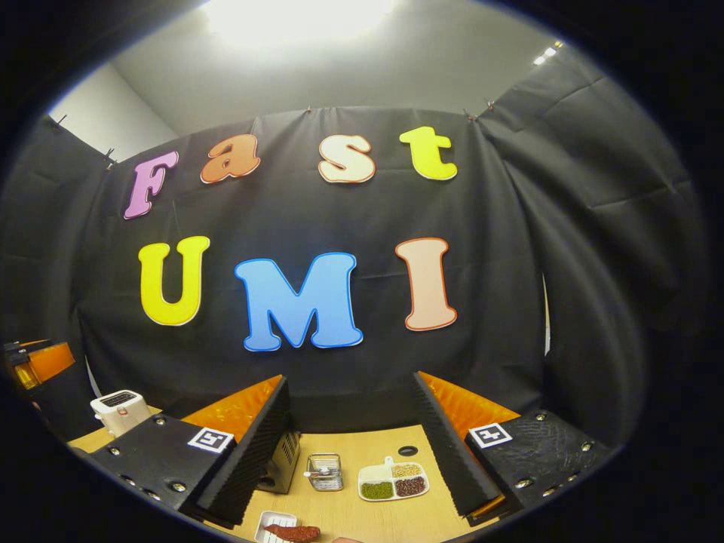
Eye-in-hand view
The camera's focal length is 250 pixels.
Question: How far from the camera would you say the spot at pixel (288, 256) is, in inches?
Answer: about 25.3 in

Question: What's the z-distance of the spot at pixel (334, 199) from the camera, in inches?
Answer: about 26.8 in

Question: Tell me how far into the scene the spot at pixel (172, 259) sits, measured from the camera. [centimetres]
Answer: about 58.8 cm

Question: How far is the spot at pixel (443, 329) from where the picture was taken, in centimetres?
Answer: about 66.5 cm

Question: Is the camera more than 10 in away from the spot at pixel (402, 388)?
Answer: yes

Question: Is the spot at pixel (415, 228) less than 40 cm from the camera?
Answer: no

